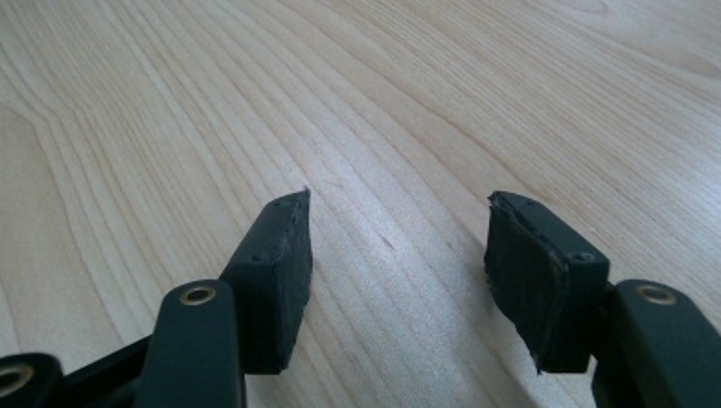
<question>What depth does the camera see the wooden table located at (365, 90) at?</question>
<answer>144mm</answer>
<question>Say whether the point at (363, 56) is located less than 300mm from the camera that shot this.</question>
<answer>Yep</answer>
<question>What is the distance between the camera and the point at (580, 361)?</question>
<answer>70mm</answer>
